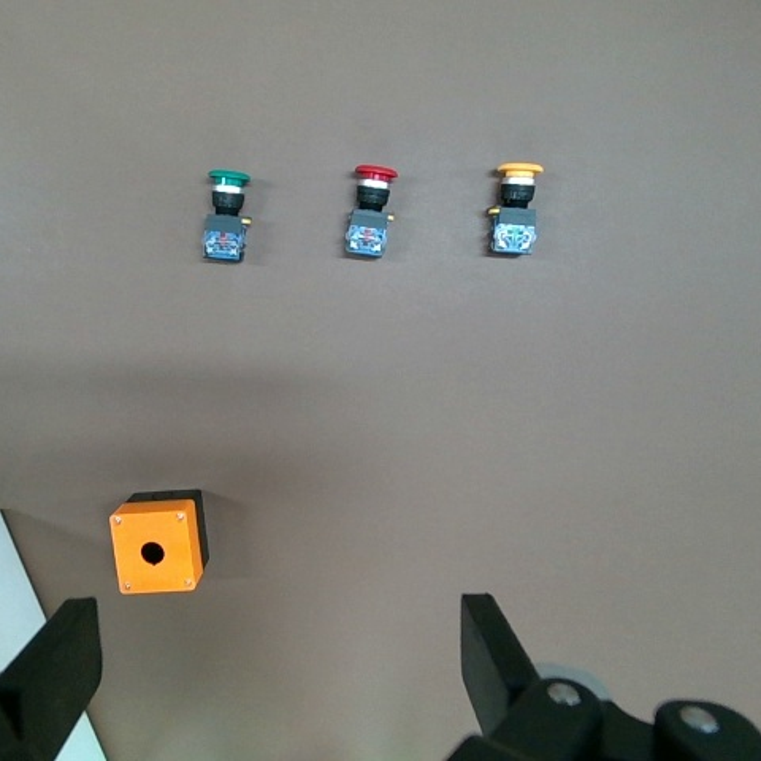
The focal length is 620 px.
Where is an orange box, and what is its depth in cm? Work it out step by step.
Location: (160, 539)
Edges: (112, 548), (205, 537)
Size in pixels = sqrt((205 - 112)^2 + (548 - 537)^2) = 94 px
Physical size ≈ 8.6 cm
Distance = focal length * physical size / size in pixels = 620 * 8.6 / 94 = 56.7 cm
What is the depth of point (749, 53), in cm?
53.1
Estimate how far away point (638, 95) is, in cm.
54.1
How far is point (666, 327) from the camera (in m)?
0.573
